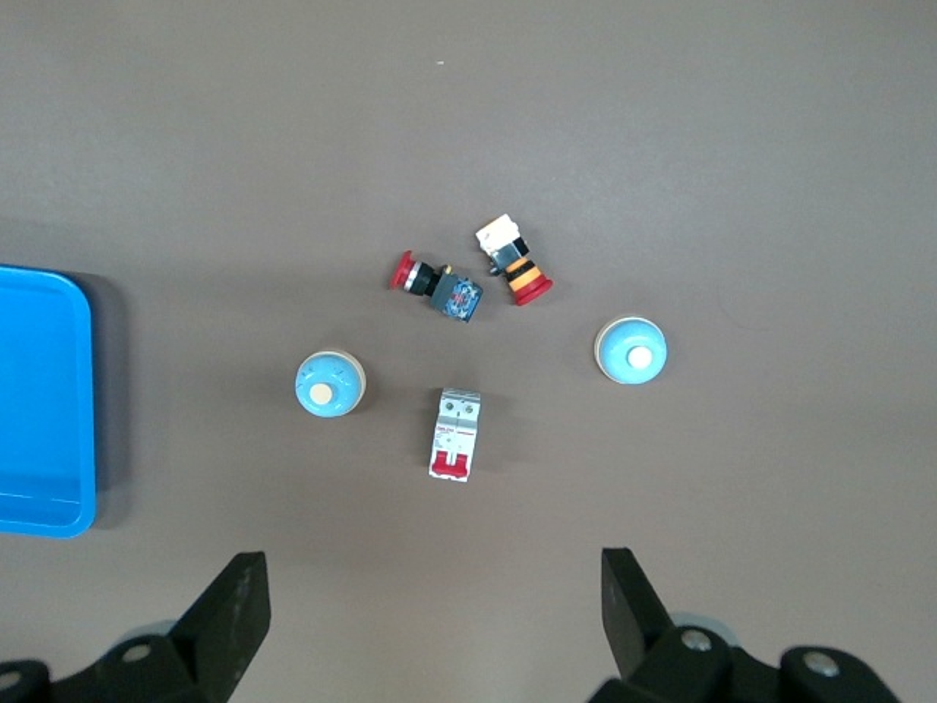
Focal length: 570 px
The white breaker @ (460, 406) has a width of 34 millimeters.
